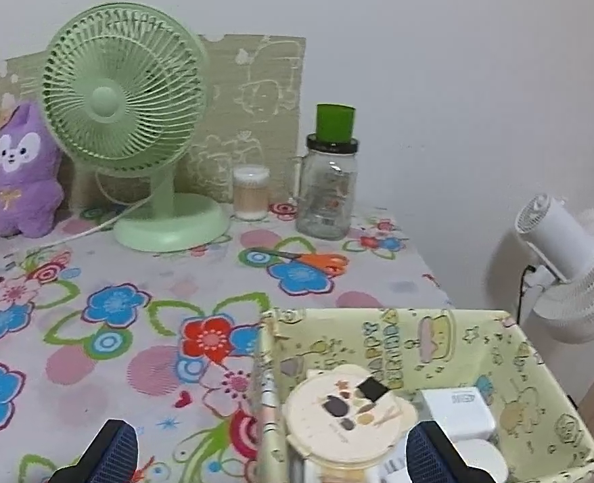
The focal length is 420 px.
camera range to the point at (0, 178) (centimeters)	51.8
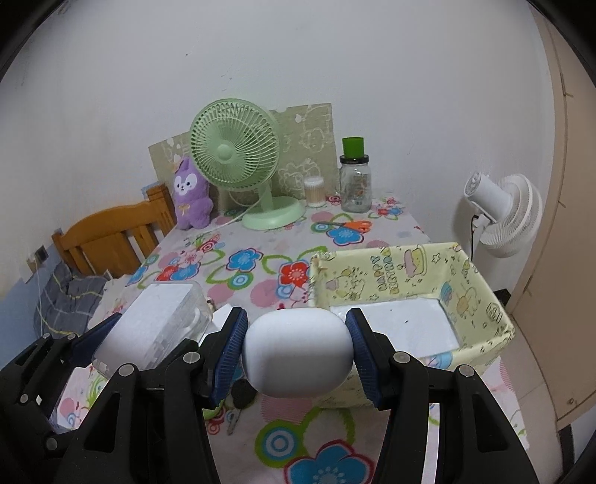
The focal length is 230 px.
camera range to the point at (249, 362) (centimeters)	9.4
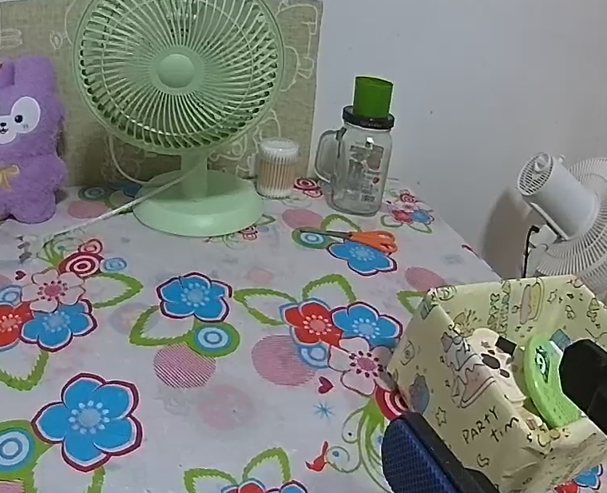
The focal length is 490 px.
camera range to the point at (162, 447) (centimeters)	32.0
